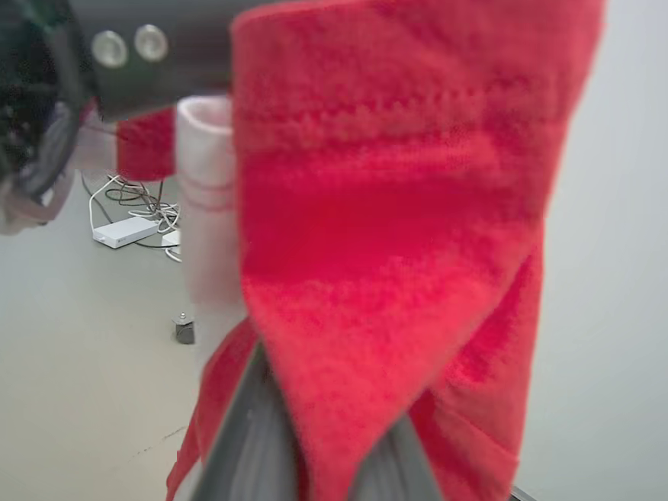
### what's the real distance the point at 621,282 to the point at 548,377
About 0.184 metres.

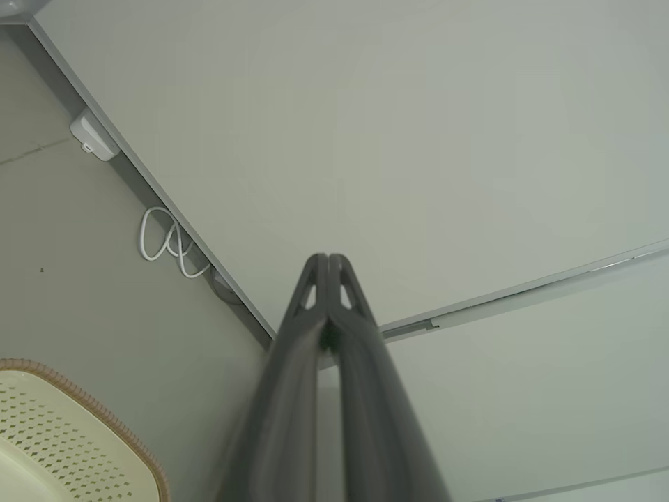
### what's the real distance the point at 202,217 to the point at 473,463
About 1.341 metres.

